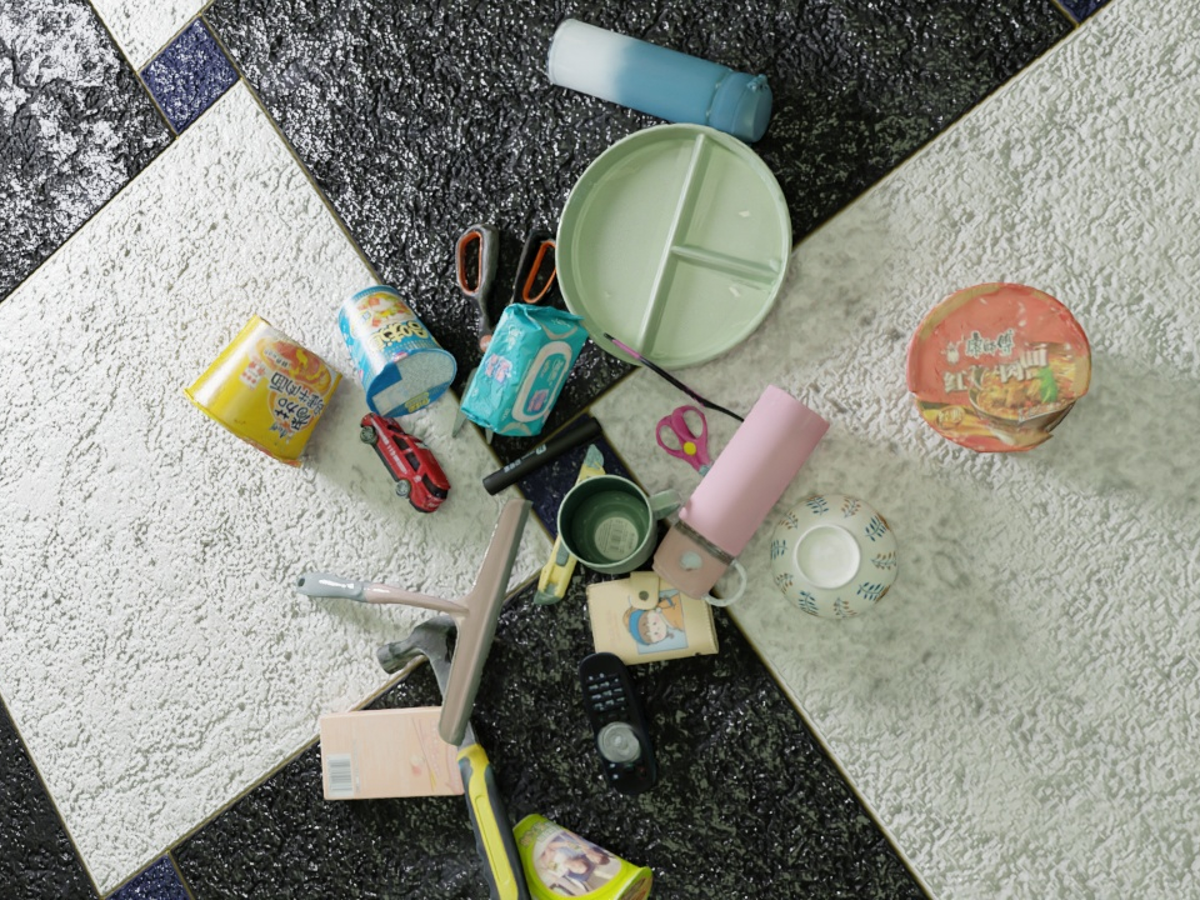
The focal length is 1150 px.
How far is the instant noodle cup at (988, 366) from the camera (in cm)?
95.8
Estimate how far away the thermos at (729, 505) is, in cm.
102.8
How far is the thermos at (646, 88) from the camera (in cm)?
109.8
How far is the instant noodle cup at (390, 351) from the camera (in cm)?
115.5
